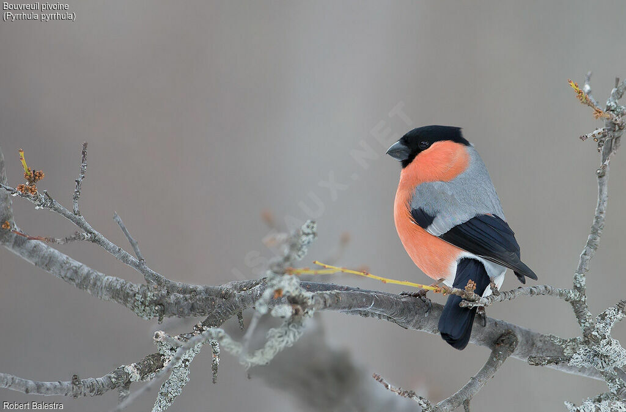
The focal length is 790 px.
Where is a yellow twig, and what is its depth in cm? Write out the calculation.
Pixel: (359, 273)
Opposite edges: (288, 268), (444, 289)
Size in the image = √((444 − 288)² + (289 − 268)²) = 157 px
Real size ≈ 9.7 cm
Distance from the camera = focal length × real size ÷ size in the image = 790 × 9.7 ÷ 157 = 48.8 cm
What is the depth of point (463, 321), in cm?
64.4
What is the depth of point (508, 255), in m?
0.731
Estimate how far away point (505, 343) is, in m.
0.710
